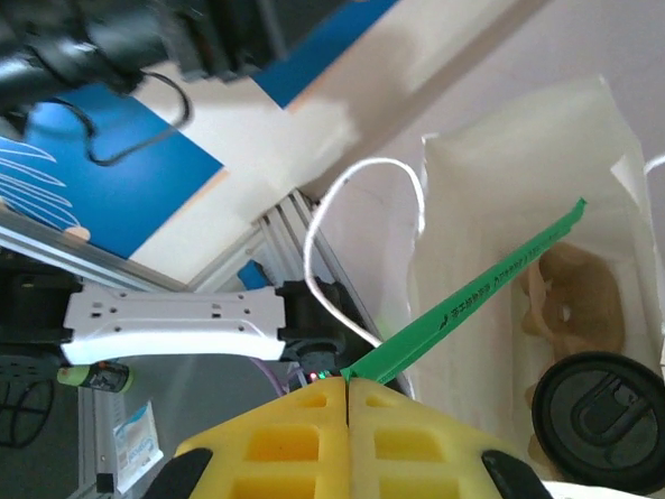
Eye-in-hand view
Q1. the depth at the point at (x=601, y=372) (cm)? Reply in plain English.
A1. Roughly 28.8 centimeters.

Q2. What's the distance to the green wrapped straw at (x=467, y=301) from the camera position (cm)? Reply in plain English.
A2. I'd say 14.2 centimeters.

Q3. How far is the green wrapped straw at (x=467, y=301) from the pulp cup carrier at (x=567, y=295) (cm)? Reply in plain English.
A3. 34.2 centimeters

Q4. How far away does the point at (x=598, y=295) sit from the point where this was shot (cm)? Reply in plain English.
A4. Roughly 41.0 centimeters from the viewpoint.

